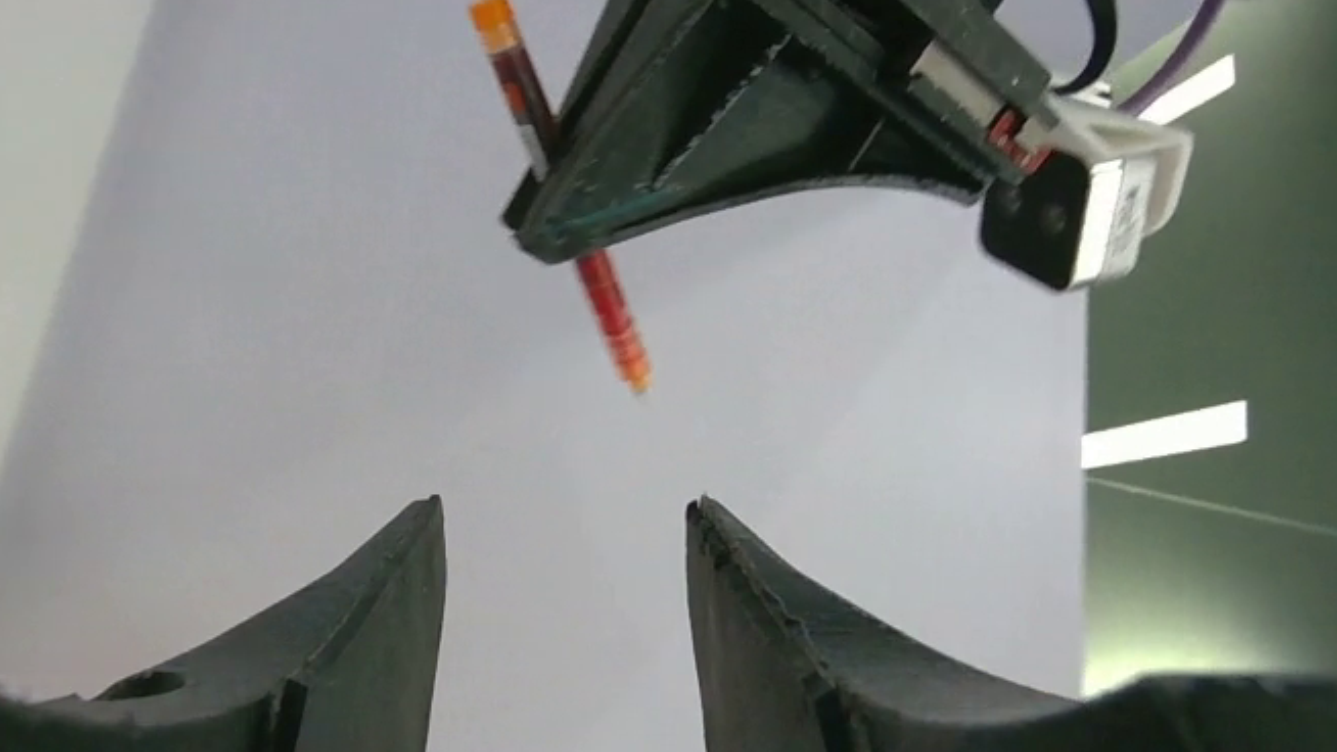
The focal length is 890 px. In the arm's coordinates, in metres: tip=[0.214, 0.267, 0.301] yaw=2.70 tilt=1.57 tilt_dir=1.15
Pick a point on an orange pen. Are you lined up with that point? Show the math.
Orange pen: pixel (618, 336)
Where the gripper would land if lowered vertically: left of the picture
Gap right in the picture ~ -0.047 m, after correcting for the viewing angle (in raw pixels, the point is right of the landing spot)
Gap up in the picture ~ -0.096 m
Picture right, in the arm's axes = (cos(yaw), sin(yaw)) = (cos(2.70), sin(2.70)) = (-0.904, 0.427)
Picture up, in the arm's axes = (-sin(yaw), cos(yaw)) = (-0.427, -0.904)
Move = gap right * picture right + gap up * picture up = -0.047 * (-0.904, 0.427) + (-0.096) * (-0.427, -0.904) = (0.083, 0.067) m
Target = tip + move = (0.214, 0.267) + (0.083, 0.067) = (0.297, 0.334) m
Distance to move = sqrt(0.083**2 + 0.067**2) = 0.107 m
Lined up (within 0.02 m)? 0.107 >= 0.02, so no
